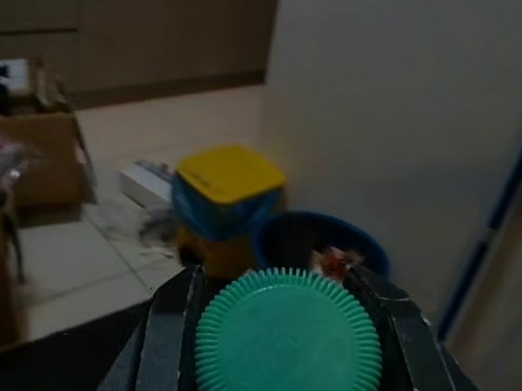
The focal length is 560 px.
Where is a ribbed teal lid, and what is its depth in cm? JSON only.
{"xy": [287, 340], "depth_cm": 8.2}
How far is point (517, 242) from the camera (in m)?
0.93
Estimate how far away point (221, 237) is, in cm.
129.4
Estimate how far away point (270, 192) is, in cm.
132.3
